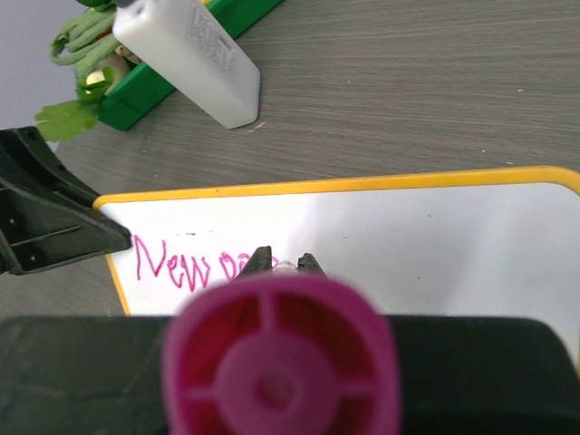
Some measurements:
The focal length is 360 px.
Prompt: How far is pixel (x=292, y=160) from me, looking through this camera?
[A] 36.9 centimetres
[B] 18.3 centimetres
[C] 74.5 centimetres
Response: A

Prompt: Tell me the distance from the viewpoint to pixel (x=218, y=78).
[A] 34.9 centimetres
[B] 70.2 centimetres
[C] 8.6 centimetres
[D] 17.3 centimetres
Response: A

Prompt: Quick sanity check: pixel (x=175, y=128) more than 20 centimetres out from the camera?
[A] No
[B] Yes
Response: B

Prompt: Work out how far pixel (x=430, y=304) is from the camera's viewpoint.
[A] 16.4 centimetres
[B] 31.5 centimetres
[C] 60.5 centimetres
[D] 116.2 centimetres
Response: A

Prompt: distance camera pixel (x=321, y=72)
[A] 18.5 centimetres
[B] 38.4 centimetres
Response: B

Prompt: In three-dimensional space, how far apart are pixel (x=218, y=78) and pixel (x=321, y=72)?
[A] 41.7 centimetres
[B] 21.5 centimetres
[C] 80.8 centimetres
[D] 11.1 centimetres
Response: D

